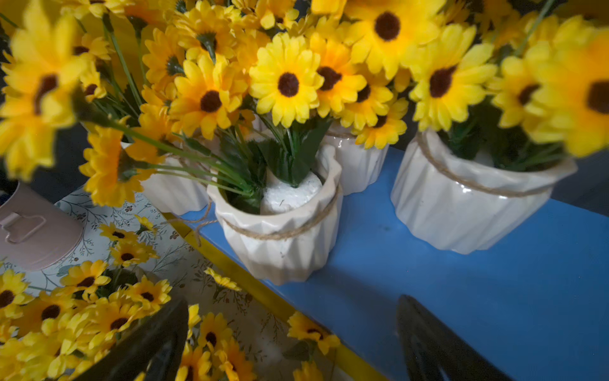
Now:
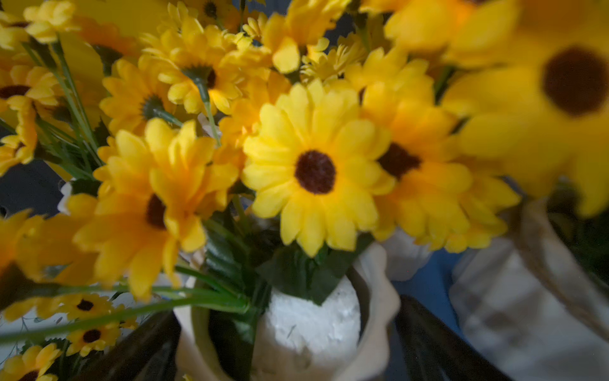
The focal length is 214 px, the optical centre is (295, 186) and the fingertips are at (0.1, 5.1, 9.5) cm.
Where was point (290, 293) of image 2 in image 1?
[278, 176]
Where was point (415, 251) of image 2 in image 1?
[363, 161]
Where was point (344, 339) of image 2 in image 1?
[312, 196]
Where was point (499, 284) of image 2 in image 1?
[411, 171]
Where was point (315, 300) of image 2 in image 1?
[294, 180]
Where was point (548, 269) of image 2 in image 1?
[430, 150]
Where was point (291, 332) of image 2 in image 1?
[281, 203]
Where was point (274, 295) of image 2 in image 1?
[268, 184]
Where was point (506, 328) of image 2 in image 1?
[414, 196]
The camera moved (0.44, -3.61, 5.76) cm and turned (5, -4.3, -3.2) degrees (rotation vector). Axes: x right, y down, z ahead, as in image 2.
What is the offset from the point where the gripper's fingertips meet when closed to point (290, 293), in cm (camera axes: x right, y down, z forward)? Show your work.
Same point in image 1: (278, 176)
Lens distortion: small, but non-square pixels can throw off triangulation
Depth ≈ 8.0 cm
Right of the camera ≈ -0.2 cm
Down from the camera ≈ 3.7 cm
From the fingertips = (right, down, depth) − fingertips = (-0.2, 3.7, 8.0) − (0.1, 5.1, 9.5) = (-0.3, -1.4, -1.5) cm
Between the fingers? no
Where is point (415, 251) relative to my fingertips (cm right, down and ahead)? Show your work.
Same point in image 1: (363, 161)
Lens distortion: small, but non-square pixels can throw off triangulation
Depth ≈ 13.0 cm
Right of the camera ≈ 7.3 cm
Down from the camera ≈ 3.7 cm
From the fingertips = (right, down, depth) − fingertips = (7.3, 3.7, 13.0) − (0.1, 5.1, 9.5) = (7.2, -1.4, 3.5) cm
Between the fingers? no
